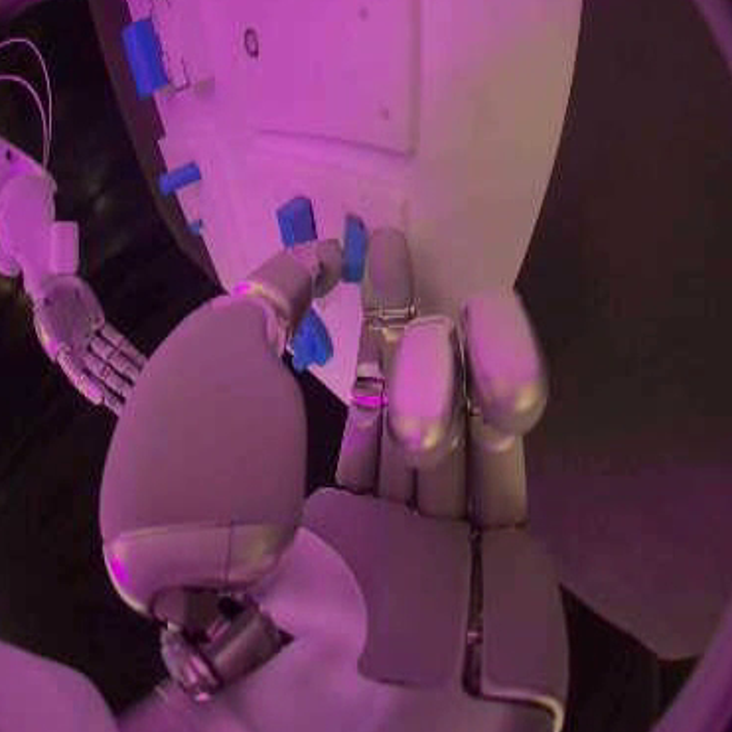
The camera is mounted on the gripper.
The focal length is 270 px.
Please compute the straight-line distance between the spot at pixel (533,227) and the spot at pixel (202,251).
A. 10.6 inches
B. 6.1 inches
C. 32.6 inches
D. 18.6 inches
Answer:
D
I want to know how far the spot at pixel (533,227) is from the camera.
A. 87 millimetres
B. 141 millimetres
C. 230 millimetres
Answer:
A
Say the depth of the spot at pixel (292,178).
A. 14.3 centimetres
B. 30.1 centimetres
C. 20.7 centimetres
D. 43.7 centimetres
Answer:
A
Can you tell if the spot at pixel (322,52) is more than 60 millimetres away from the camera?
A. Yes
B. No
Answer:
A
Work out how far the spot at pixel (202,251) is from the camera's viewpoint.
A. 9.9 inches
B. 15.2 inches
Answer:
B
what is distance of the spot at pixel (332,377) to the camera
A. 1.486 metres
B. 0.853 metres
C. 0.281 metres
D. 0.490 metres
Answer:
C
